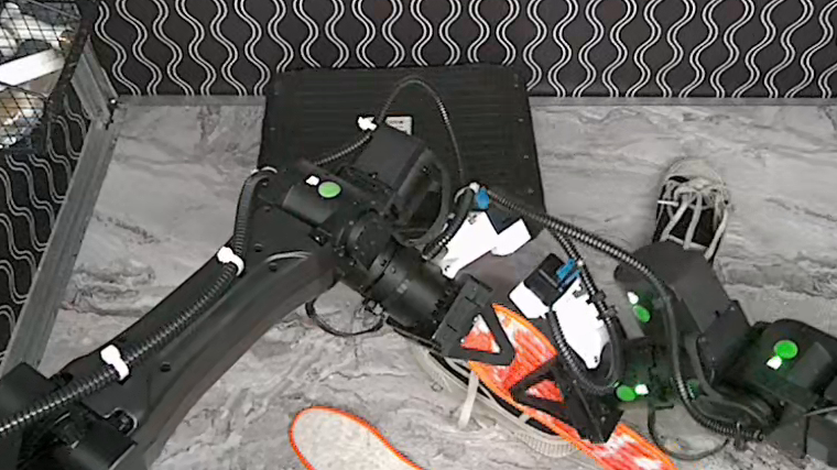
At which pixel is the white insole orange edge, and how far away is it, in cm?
(347, 451), 89.1 cm
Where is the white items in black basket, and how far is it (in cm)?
(17, 59), 76.3 cm
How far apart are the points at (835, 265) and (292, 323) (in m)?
0.69
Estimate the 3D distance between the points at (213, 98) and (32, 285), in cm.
37.6
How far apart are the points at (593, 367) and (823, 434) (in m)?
0.18
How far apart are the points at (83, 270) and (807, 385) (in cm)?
86.6
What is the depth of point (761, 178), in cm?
114.3
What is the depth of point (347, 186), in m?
0.59
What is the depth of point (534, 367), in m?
0.73
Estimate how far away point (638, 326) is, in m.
0.60
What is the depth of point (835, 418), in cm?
52.1
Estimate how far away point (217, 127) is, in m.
1.20
